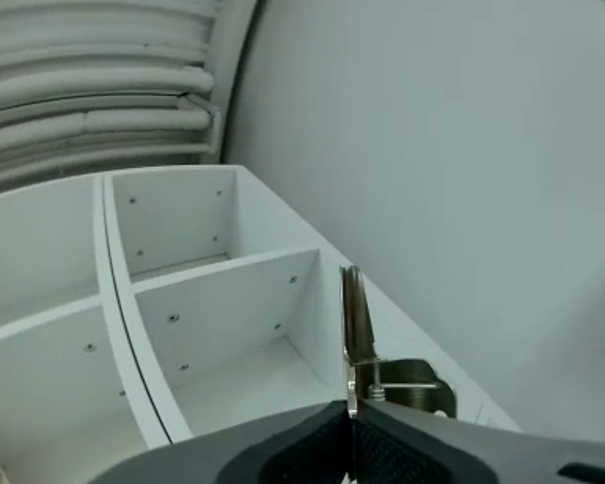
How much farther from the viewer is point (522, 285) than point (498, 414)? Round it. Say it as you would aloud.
nineteen centimetres
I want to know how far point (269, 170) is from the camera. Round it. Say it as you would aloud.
one hundred six centimetres
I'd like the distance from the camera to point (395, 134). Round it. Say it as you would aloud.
fifty-nine centimetres
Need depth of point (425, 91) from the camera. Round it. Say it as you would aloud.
fifty centimetres
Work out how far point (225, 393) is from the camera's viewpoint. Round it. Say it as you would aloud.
thirty-six centimetres
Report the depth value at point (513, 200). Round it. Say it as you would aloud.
thirty-nine centimetres
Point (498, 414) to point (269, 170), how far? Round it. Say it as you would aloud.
one hundred nine centimetres
